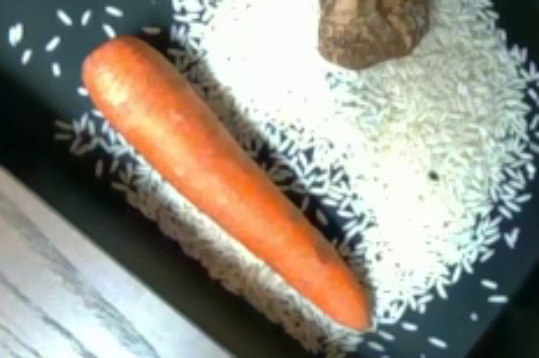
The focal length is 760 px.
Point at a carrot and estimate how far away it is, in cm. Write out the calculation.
Location: (147, 101)
Endpoints: (97, 48), (365, 329)
Size in pixels = √((365 - 97)² + (329 - 48)²) = 388 px
Actual size ≈ 13.5 cm
Depth = focal length · actual size / size in pixels = 760 · 13.5 / 388 = 26.4 cm
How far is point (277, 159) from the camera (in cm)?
28.3
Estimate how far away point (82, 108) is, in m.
0.28
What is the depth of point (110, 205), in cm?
27.8
